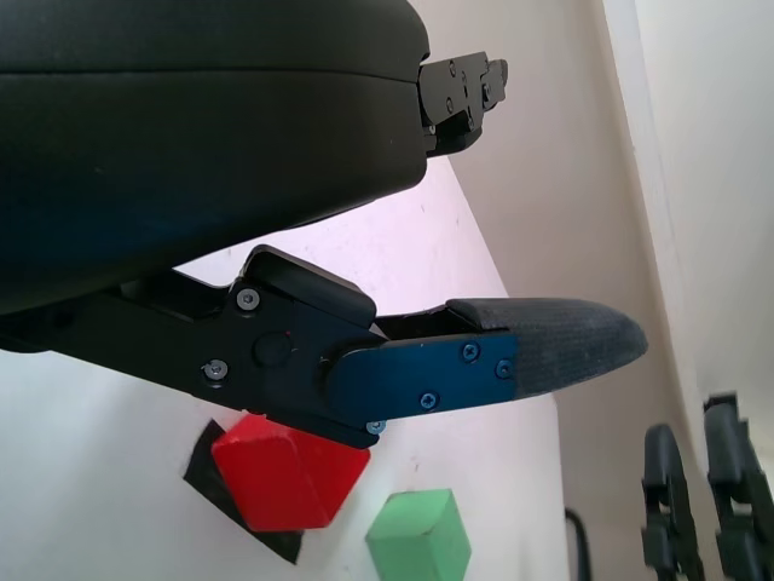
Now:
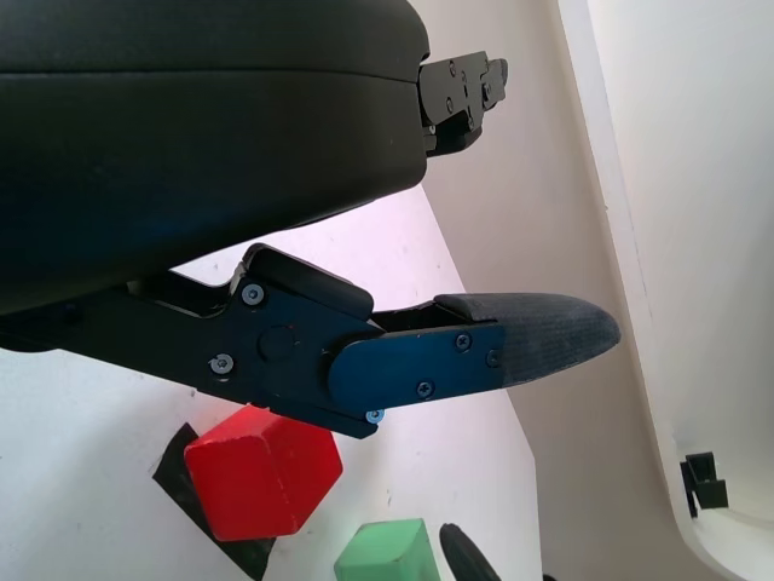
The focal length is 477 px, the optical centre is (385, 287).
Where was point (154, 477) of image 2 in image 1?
[184, 477]
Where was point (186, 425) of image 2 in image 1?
[213, 422]
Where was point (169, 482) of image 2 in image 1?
[200, 480]
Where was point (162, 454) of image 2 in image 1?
[191, 453]
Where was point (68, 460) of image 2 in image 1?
[99, 473]
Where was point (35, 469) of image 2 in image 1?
[69, 486]
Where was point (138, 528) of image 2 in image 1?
[174, 527]
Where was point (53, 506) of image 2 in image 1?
[91, 518]
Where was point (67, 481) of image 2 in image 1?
[100, 493]
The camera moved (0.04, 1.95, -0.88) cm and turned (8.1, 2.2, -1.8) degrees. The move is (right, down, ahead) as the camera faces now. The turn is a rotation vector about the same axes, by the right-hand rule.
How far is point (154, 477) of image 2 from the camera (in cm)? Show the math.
In image 1: (184, 477)
Lens distortion: small
Without the rotation = (184, 477) rotated by (-8.1, -2.2, 1.8) degrees = (139, 557)
Parallax in y = 557 - 477 = 80 px
Pixels from centre = 557 - 287 = 270 px
Depth = (focal length * move down - pixels from centre * move ahead) / parallax = (477 * 1.95 - 270 * (-0.88)) / 80 = (930.15 - (-237.6)) / 80 = 1167.75 / 80 = 14.6 cm
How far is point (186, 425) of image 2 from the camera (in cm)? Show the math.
In image 1: (213, 422)
Lens distortion: small
Without the rotation = (213, 422) rotated by (-8.1, -2.2, 1.8) degrees = (177, 495)
Parallax in y = 495 - 425 = 70 px
Pixels from centre = 495 - 287 = 208 px
Depth = (focal length * move down - pixels from centre * move ahead) / parallax = (477 * 1.95 - 208 * (-0.88)) / 70 = (930.15 - (-183.04)) / 70 = 1113.19 / 70 = 15.9 cm
